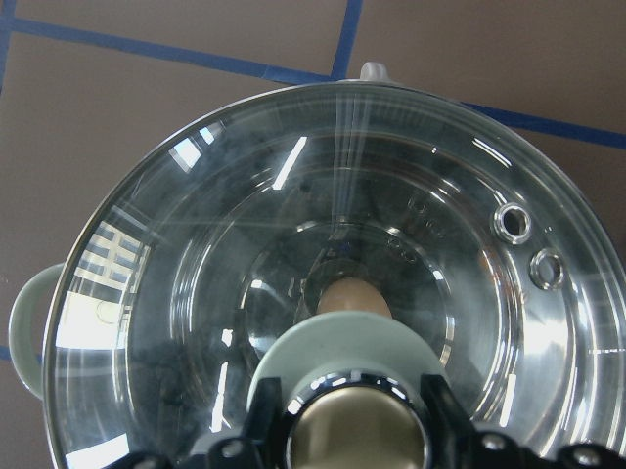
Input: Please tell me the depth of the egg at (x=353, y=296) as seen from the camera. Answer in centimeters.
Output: 26.0 cm
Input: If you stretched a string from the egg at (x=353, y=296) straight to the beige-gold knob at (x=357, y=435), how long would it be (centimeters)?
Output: 13.4 cm
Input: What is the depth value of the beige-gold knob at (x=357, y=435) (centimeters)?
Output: 12.8 cm
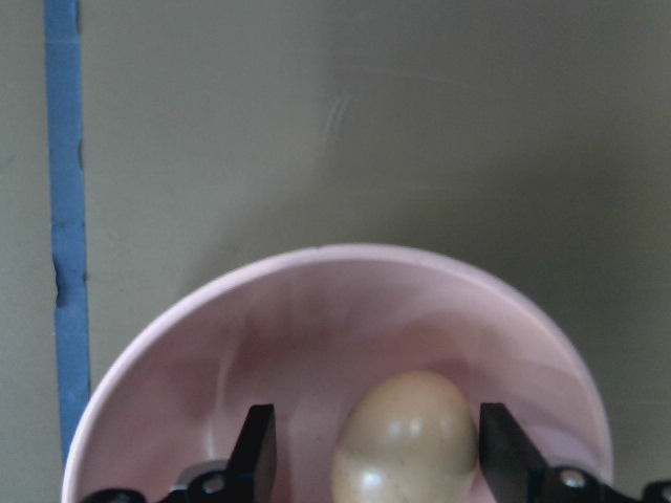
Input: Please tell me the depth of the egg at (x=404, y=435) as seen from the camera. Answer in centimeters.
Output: 13.6 cm
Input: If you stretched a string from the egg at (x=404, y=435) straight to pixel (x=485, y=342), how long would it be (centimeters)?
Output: 3.6 cm
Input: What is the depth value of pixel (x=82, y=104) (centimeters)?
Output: 14.6 cm
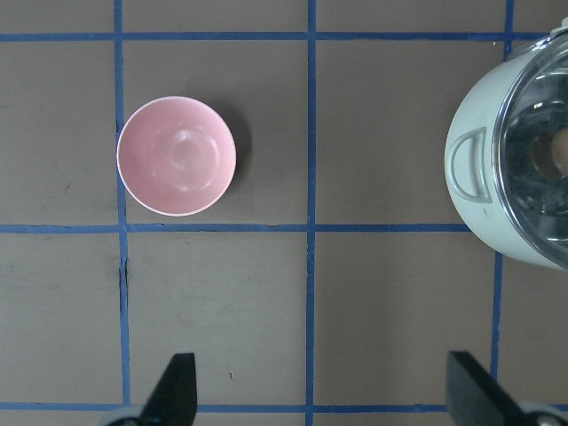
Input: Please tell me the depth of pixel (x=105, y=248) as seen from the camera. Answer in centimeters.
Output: 52.3 cm
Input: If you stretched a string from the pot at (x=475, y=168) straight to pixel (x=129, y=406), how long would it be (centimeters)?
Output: 51.1 cm
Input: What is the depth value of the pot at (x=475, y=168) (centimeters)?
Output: 40.8 cm
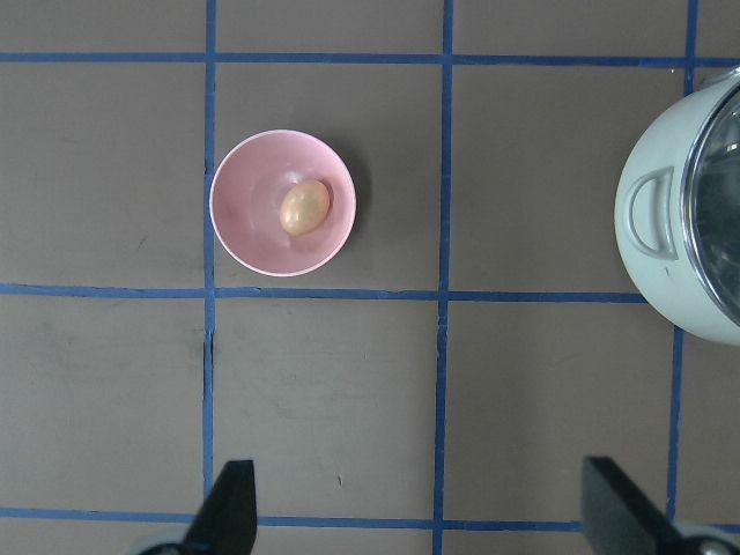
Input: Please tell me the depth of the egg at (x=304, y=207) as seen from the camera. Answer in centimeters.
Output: 51.1 cm
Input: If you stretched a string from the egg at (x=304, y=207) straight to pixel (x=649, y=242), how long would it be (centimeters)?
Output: 30.4 cm
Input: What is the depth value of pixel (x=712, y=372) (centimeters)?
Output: 54.1 cm
